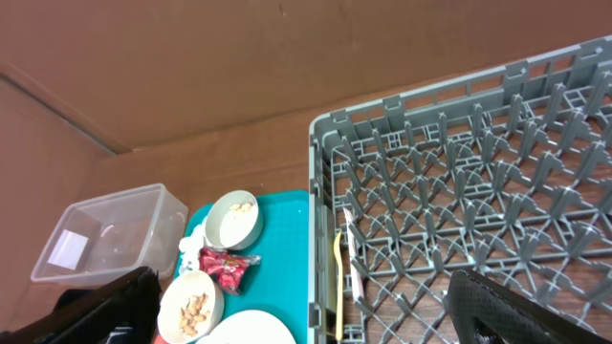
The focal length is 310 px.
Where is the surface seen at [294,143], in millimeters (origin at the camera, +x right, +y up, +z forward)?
(-21, 61, 710)

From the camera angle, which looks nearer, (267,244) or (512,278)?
(512,278)

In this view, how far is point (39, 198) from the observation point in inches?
34.43

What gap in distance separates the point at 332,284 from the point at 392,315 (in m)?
0.093

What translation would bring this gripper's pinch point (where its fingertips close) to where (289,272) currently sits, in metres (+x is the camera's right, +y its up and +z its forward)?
(-0.024, -0.142, 0.440)

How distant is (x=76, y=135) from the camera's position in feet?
3.244

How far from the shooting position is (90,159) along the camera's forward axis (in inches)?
40.09

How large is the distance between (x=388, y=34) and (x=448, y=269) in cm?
42.0

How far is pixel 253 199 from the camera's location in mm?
608

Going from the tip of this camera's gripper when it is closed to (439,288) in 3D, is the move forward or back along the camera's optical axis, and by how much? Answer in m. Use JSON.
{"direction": "forward", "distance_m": 0.335}

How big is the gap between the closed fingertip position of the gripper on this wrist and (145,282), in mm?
45

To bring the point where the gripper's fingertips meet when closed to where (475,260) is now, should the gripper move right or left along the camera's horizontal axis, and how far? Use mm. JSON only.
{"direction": "right", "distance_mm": 231}

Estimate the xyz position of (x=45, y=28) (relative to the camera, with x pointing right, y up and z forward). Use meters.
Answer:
(-0.539, 0.297, 0.642)

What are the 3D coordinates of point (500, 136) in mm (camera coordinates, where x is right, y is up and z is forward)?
(317, 55, 494)

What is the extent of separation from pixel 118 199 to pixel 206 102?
0.306 meters

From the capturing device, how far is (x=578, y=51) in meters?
0.444

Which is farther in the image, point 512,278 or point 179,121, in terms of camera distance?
point 179,121

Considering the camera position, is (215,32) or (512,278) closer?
(512,278)

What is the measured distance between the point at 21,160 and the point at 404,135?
1003 millimetres

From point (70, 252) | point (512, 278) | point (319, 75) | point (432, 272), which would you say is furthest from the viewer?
point (70, 252)

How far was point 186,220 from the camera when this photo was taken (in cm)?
70.7

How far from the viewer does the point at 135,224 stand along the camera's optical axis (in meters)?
0.772

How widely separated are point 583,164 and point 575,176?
0.022 metres

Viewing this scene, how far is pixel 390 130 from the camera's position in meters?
0.584

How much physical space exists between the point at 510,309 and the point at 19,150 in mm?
1136

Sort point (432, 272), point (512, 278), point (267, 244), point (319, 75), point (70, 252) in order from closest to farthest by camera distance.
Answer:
point (512, 278), point (432, 272), point (267, 244), point (319, 75), point (70, 252)

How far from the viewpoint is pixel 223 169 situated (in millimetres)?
756
